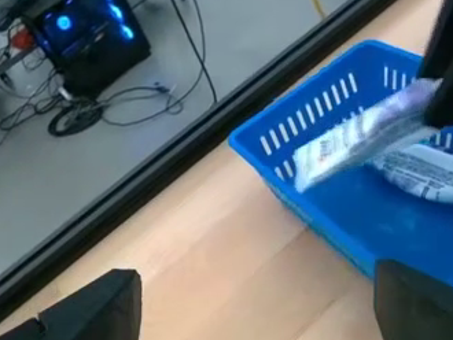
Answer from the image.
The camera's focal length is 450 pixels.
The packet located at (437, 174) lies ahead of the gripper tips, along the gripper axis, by 12.9 cm.
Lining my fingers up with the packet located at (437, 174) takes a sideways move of 10.8 cm right.
